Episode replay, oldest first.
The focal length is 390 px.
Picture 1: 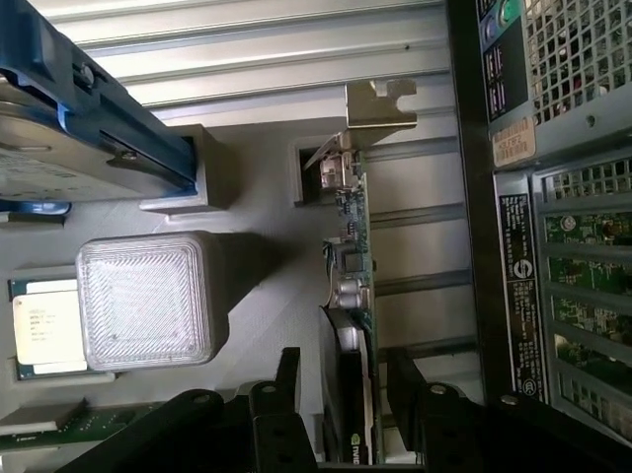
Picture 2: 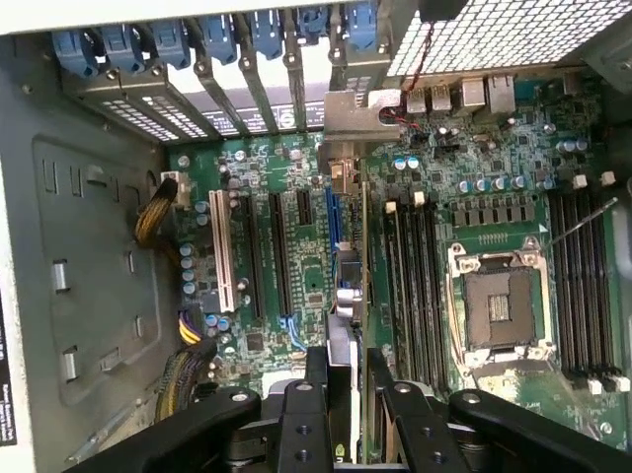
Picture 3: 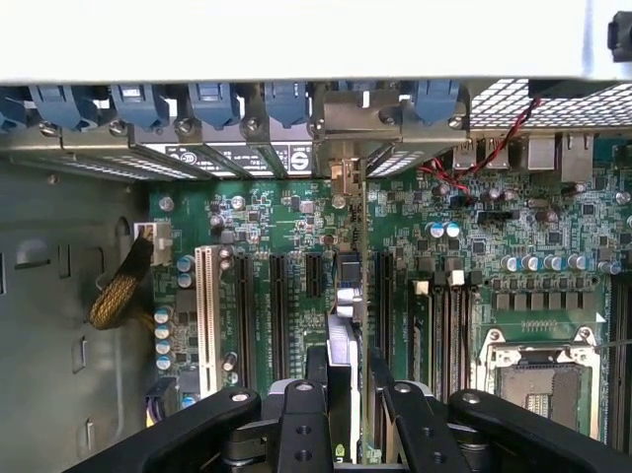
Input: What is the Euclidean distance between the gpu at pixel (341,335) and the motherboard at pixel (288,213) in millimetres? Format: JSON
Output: {"value_mm": 101}
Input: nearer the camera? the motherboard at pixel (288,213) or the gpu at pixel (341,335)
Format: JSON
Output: {"value": "gpu"}
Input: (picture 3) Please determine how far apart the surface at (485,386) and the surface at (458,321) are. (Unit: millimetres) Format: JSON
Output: {"value_mm": 45}
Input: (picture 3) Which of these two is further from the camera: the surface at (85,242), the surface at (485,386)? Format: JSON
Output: {"value": "surface at (485,386)"}
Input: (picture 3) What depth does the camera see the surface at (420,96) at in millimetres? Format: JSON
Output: {"value_mm": 103}
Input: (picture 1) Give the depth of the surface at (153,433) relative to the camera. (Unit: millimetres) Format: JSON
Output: {"value_mm": 82}
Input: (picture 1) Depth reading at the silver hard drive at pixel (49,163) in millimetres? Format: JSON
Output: {"value_mm": 124}
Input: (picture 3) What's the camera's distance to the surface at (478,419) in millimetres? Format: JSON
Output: {"value_mm": 94}
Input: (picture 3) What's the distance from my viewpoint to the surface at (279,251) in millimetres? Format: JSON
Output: {"value_mm": 228}
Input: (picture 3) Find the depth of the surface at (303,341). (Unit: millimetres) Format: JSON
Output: {"value_mm": 231}
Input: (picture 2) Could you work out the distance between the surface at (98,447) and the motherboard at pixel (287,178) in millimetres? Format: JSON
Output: {"value_mm": 194}
